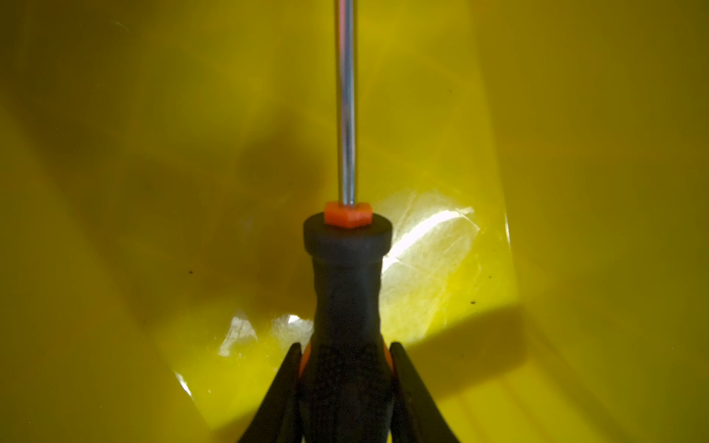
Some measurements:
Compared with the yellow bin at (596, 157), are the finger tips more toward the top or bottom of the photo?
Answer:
bottom
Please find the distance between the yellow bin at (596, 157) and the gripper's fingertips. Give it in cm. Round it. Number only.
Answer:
10
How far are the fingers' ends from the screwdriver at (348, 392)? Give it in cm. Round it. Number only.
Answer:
3
